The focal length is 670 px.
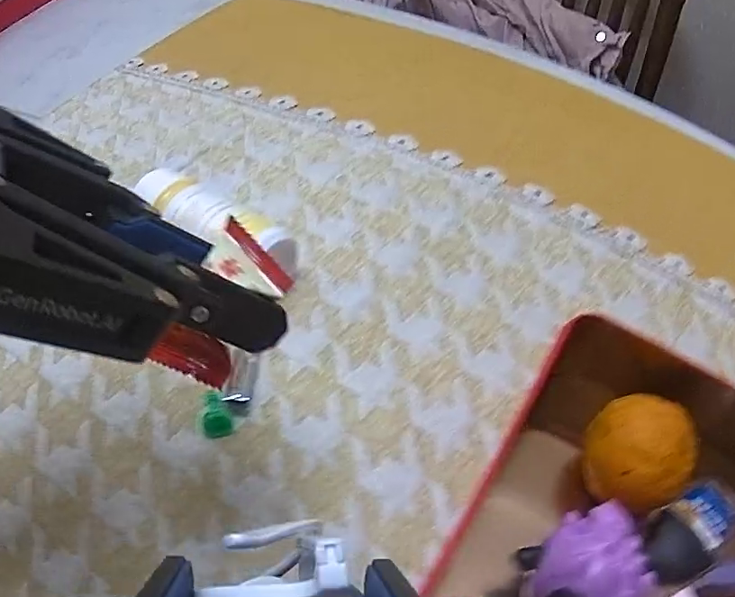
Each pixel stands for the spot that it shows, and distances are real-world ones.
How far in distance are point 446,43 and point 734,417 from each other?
0.43 metres

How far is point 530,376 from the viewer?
0.36 metres

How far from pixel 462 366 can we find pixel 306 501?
0.374 feet

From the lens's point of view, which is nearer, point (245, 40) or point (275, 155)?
point (275, 155)

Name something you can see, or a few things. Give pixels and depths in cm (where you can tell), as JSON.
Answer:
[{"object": "orange ball", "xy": [640, 447], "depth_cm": 27.0}, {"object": "purple toy", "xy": [598, 560], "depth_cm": 23.8}, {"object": "red tin", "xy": [485, 515]}]

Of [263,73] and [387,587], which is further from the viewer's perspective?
[263,73]

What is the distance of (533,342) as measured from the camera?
1.234ft

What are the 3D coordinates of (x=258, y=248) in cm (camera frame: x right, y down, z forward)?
(-3.6, -1.7, 22.5)

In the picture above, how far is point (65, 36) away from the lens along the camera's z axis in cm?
65.1

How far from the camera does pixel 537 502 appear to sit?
30.7 centimetres

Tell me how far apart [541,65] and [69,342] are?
21.39 inches

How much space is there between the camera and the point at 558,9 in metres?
0.94

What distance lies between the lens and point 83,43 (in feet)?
2.08

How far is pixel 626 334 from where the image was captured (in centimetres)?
30.3

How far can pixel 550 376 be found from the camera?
338 millimetres

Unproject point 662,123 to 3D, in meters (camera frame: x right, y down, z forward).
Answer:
(0.256, -0.159, 0.532)

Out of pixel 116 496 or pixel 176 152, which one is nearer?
pixel 116 496

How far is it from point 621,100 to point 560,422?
348 millimetres
